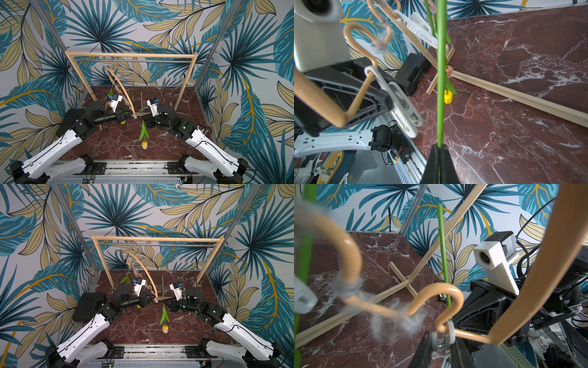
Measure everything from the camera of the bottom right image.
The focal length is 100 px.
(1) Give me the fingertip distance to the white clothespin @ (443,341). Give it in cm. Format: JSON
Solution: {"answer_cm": 1.4}
